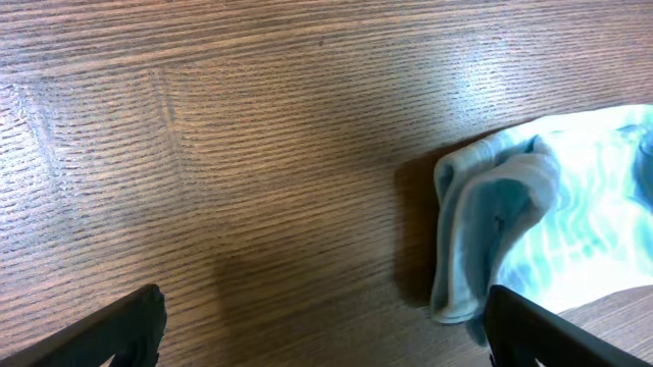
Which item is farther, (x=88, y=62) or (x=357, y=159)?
(x=357, y=159)

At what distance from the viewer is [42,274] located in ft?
0.35

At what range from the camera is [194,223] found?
0.399 ft

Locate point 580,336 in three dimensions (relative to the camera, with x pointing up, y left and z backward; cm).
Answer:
(-3.0, -4.9, -6.4)

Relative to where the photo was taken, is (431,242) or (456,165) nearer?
(456,165)

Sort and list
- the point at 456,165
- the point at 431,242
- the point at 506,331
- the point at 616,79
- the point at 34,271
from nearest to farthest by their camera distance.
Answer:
the point at 506,331 → the point at 34,271 → the point at 456,165 → the point at 431,242 → the point at 616,79

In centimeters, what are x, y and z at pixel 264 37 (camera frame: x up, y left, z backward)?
(5.4, 2.3, -12.0)

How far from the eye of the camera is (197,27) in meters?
0.11

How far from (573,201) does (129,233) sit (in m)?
0.21

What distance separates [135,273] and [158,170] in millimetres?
38

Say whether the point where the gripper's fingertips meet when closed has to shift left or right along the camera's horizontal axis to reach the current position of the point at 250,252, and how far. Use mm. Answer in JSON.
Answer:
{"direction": "left", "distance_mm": 29}

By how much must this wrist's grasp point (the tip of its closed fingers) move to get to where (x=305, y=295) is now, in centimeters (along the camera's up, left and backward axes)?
(-1.3, 0.8, -4.6)

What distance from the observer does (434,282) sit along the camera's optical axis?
0.497 feet

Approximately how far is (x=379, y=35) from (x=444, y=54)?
0.03 m

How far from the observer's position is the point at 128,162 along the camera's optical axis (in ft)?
0.36

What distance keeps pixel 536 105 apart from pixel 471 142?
1.75 inches

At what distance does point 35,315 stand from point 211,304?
56 mm

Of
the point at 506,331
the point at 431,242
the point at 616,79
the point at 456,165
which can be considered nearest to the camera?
the point at 506,331

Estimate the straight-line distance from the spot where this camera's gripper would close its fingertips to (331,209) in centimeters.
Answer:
5.0

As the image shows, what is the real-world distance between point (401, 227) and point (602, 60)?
15.0cm

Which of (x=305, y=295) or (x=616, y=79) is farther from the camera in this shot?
(x=616, y=79)

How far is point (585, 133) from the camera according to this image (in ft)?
0.59

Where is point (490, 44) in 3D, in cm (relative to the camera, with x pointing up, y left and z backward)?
(6.6, -7.6, -15.4)

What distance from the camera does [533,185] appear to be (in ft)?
0.40

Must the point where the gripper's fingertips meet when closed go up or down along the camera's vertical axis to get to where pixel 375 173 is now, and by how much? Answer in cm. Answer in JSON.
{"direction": "up", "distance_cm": 3.8}

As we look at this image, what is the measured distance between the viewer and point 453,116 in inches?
6.03

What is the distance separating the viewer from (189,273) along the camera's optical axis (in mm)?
124
